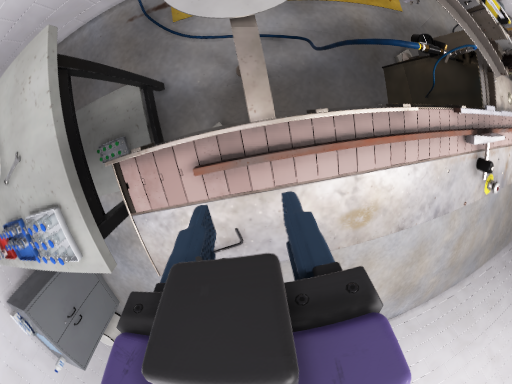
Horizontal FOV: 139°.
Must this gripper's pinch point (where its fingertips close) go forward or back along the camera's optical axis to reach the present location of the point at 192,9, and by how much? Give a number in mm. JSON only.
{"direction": "forward", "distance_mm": 61}

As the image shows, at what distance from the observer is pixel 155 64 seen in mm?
1009

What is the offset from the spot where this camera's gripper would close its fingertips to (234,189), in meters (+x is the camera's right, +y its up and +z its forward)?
(-0.029, 0.021, 0.192)

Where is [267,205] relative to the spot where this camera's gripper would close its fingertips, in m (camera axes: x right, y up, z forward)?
(0.026, -0.006, 0.204)

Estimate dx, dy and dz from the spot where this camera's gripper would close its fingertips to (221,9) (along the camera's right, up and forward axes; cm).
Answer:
(-4.3, 28.1, 6.4)

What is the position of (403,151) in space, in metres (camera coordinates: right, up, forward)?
(0.284, 0.078, 0.332)

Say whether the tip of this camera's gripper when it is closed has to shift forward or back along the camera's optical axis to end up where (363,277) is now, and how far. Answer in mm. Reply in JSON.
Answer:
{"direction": "back", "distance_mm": 94}

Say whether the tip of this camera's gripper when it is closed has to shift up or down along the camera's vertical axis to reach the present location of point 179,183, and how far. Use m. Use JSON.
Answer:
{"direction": "up", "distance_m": 0.031}

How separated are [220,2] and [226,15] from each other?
27 mm

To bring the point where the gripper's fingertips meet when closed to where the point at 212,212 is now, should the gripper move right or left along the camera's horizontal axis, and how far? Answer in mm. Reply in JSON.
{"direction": "left", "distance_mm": 70}

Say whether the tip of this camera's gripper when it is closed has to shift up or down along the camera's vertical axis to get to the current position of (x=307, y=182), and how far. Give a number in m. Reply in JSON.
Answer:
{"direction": "up", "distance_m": 0.033}

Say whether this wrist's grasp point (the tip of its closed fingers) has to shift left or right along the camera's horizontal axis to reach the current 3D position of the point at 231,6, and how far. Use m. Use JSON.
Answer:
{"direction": "left", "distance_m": 0.029}

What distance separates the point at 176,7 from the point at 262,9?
0.426 ft

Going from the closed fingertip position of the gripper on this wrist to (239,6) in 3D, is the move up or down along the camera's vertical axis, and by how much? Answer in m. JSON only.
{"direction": "up", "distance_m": 0.285}

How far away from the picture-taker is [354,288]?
6.0 cm

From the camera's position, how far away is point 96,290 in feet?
4.660

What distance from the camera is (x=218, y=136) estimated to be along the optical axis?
318mm

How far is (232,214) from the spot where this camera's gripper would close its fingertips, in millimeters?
212

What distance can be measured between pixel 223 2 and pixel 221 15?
0.080ft

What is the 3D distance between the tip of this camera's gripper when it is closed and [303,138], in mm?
211
